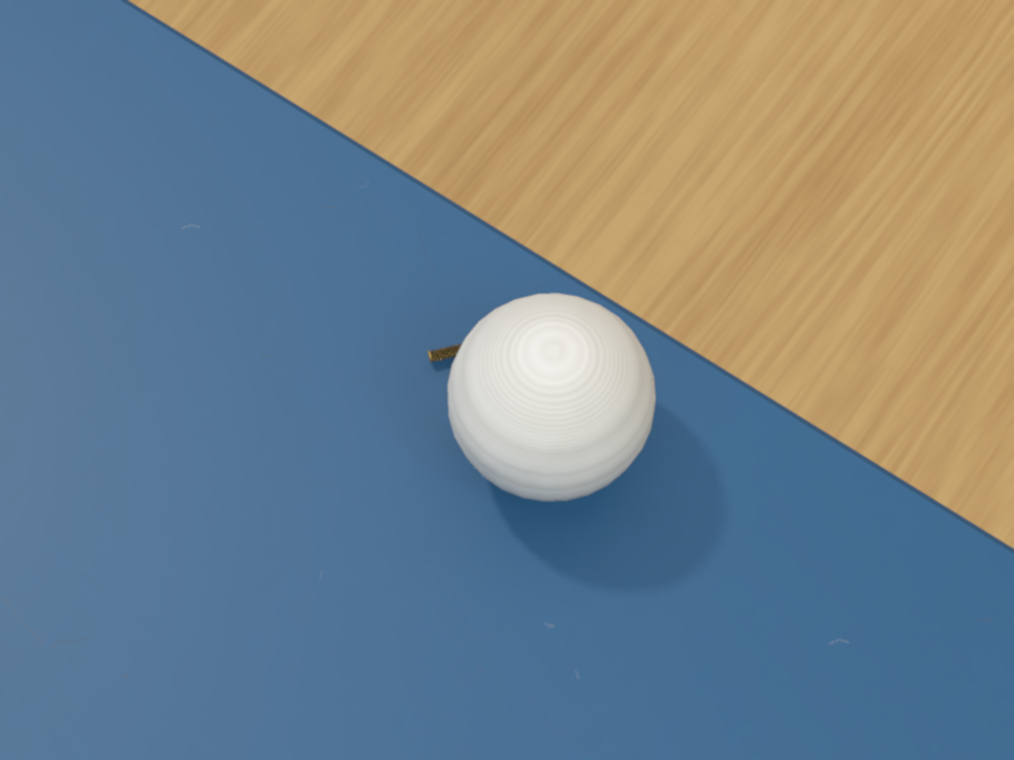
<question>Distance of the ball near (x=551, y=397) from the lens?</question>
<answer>Looks like 550 millimetres.</answer>
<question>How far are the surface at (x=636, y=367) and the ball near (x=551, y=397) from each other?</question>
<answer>Looks like 21 millimetres.</answer>
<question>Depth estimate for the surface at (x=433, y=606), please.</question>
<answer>Roughly 575 millimetres.</answer>
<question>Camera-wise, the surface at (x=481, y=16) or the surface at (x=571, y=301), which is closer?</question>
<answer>The closer one is the surface at (x=571, y=301).</answer>
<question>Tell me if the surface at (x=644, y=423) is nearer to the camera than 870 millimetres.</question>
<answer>yes</answer>
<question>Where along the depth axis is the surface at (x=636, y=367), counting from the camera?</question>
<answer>The depth is 560 millimetres.</answer>
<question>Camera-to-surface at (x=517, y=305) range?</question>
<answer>Around 564 millimetres.</answer>
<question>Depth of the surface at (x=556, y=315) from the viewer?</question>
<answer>The surface at (x=556, y=315) sits about 558 millimetres away.</answer>
